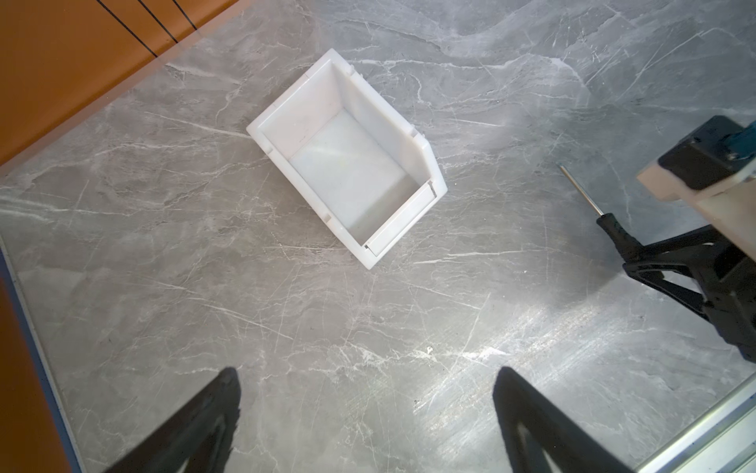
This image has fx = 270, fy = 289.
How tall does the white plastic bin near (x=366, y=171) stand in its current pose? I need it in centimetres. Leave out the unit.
7.9
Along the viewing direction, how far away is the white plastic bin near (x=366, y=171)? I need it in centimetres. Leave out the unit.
33.3
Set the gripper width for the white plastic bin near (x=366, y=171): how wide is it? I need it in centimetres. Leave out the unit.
11.9
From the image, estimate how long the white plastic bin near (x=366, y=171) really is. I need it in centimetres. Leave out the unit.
18.4
